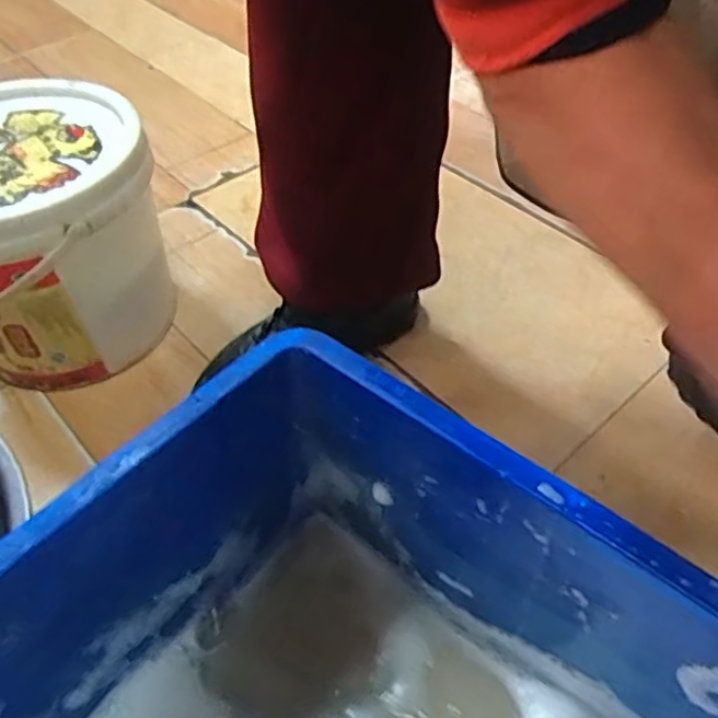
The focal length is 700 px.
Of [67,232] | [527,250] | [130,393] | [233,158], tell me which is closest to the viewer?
[67,232]

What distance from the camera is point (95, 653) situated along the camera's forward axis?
0.436m

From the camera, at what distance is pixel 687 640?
1.137ft

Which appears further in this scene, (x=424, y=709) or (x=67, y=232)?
(x=67, y=232)

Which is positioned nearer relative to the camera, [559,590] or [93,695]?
[559,590]

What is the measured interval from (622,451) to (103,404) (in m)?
0.516

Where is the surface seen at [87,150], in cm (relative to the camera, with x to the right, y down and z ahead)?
(-24.5, -19.0, 63.5)

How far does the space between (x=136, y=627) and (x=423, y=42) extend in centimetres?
44.4

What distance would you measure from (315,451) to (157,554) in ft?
0.417

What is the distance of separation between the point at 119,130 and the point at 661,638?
58.8 centimetres

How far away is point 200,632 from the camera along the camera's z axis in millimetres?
514

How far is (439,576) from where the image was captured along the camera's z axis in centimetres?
48.6

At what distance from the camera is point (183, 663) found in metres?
0.500

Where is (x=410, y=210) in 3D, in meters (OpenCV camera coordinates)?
(0.043, -0.123, 0.569)

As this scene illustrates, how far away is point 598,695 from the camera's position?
44.3 cm

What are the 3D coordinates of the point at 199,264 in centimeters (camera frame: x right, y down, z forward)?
(-19.1, -11.6, 84.7)

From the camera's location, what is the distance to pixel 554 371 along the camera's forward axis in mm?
736

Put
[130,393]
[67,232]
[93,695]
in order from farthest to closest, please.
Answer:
[130,393], [67,232], [93,695]

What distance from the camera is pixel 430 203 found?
60.4 centimetres

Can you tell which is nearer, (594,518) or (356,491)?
(594,518)

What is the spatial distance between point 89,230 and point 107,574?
307 millimetres

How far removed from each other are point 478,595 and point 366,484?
0.105 meters

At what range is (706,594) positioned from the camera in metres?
0.329
